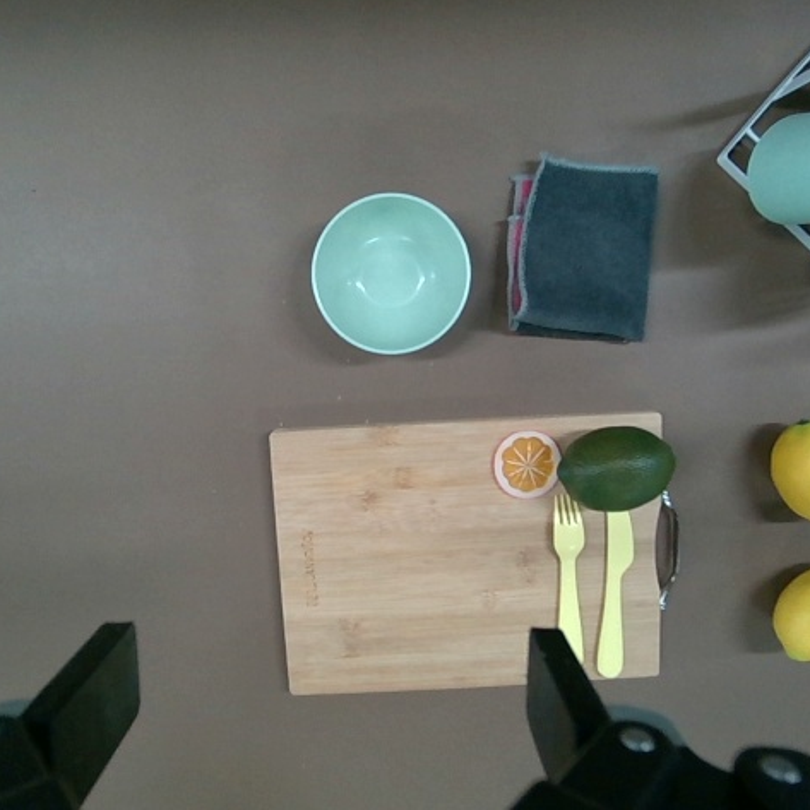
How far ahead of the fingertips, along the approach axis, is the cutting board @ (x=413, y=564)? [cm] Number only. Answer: 39.7
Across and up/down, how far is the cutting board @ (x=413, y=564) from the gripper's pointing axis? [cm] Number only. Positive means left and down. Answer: -4.1, 12.8
